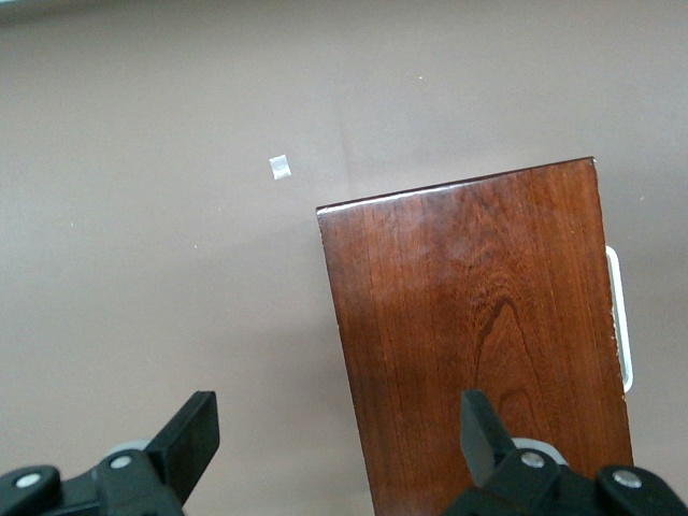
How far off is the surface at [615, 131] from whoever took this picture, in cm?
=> 57.1
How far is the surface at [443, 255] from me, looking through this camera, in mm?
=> 384
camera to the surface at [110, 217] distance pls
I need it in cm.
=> 60.1
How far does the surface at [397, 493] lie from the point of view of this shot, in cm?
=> 40.8
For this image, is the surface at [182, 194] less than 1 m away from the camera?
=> yes
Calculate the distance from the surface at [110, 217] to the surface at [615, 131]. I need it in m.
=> 0.725
